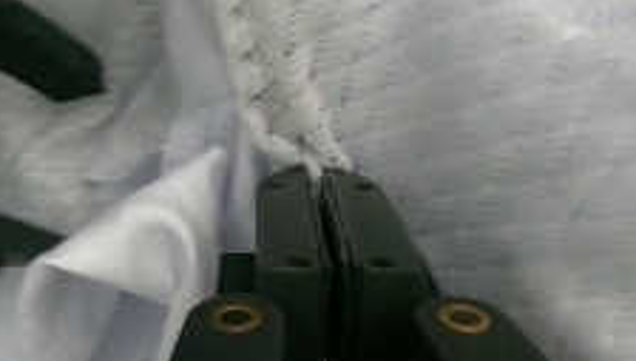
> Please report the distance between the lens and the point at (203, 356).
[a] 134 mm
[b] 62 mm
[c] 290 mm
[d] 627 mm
b
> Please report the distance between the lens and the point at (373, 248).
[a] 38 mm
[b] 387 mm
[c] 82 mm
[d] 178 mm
c
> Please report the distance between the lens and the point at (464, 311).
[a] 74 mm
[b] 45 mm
a
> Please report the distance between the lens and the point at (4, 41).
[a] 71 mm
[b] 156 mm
b
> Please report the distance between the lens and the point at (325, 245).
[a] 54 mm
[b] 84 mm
b
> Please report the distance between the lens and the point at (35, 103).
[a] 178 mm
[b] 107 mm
a
